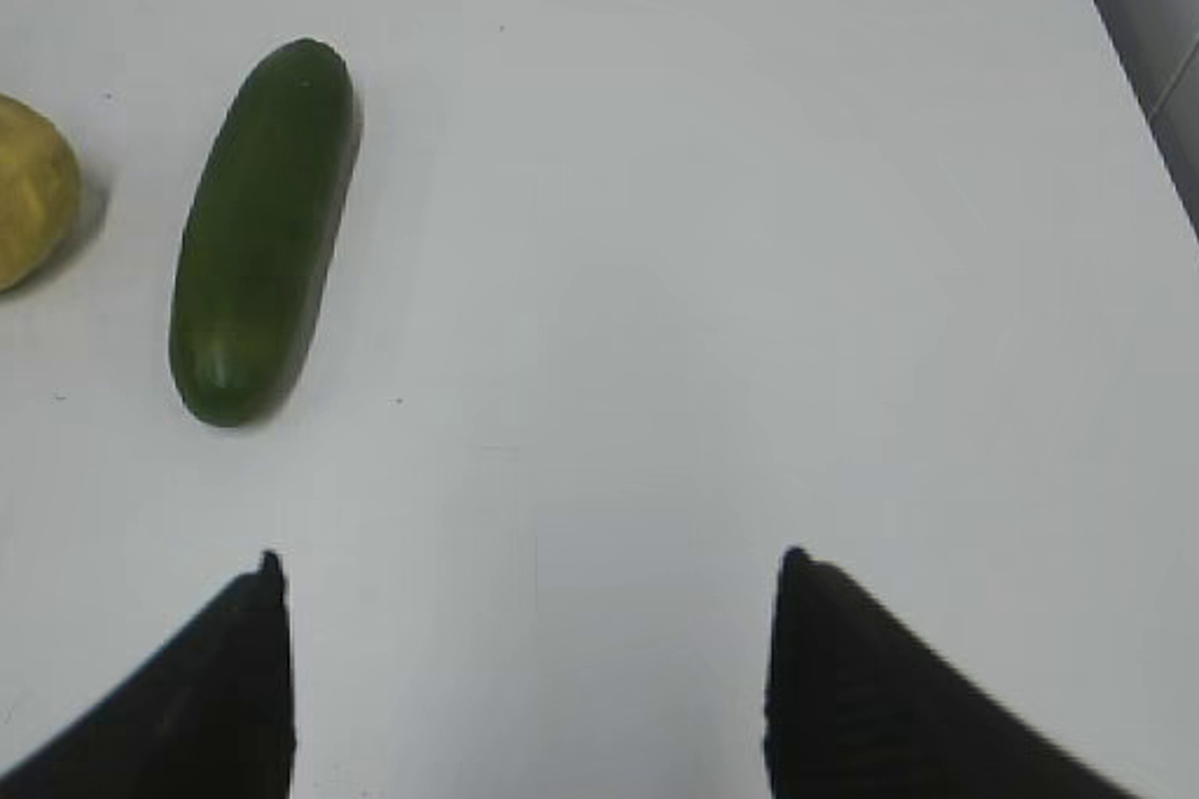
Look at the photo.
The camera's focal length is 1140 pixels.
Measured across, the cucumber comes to 5 centimeters.
